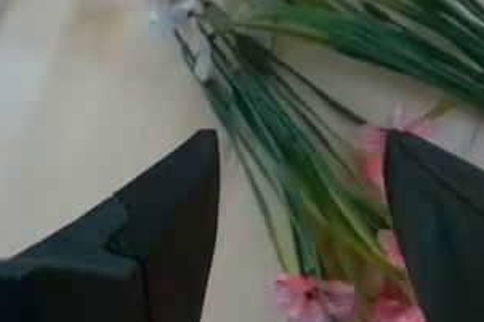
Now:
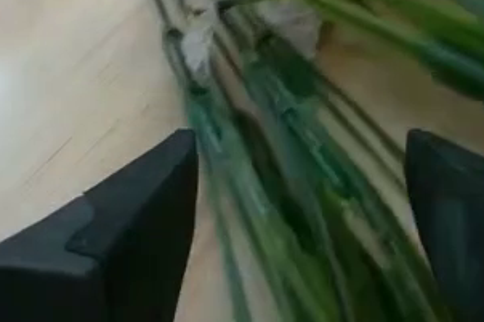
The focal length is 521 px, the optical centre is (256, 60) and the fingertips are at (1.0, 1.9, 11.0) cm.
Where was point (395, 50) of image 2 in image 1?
[314, 42]
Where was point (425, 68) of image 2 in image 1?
[332, 49]
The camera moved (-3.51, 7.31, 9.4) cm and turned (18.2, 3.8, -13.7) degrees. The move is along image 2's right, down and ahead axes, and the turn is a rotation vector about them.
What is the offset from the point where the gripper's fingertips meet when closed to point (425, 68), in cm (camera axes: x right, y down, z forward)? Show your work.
In image 1: (332, 49)
Lens distortion: small
Without the rotation = (332, 49) rotated by (-18.2, -3.8, 13.7) degrees = (280, 232)
Parallax in y = 232 - 68 = 164 px
Pixels from centre = 232 - 60 = 172 px
Depth = (focal length × move down - pixels from centre × move ahead) / parallax = (521 × 7.31 - 172 × 9.4) / 164 = (3808.51 - 1616.8) / 164 = 2191.71 / 164 = 13.4 cm
Right of the camera = (x - centre x) × depth / focal length = (425 - 256) × 13.4 / 521 = 4.3 cm
Down from the camera = (y - centre y) × depth / focal length = (68 - 60) × 13.4 / 521 = 0.2 cm
From the fingertips = (right, down, depth) - fingertips = (4.3, 0.2, 13.4) - (1.0, 1.9, 11.0) = (3.3, -1.7, 2.4) cm
Between the fingers? no
